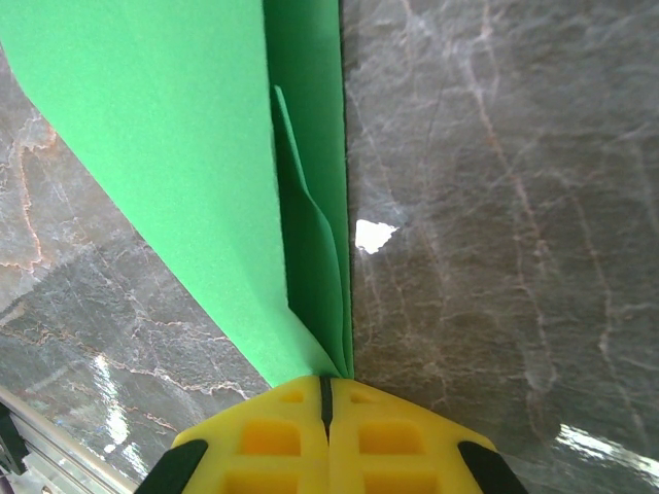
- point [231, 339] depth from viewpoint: 102 millimetres
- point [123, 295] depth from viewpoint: 124 millimetres
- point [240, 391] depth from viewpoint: 112 millimetres
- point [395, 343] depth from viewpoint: 77 millimetres
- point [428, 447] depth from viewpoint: 63 millimetres
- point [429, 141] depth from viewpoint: 58 millimetres
